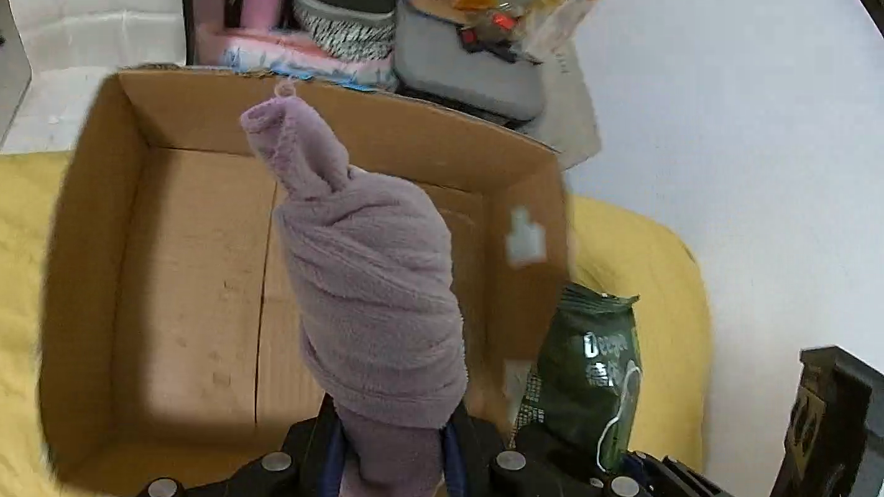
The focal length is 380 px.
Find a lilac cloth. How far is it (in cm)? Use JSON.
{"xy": [367, 243], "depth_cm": 8.6}
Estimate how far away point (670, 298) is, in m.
0.442
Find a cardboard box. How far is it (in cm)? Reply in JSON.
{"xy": [174, 369], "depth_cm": 25.4}
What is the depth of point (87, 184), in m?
0.171
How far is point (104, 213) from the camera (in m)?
0.198
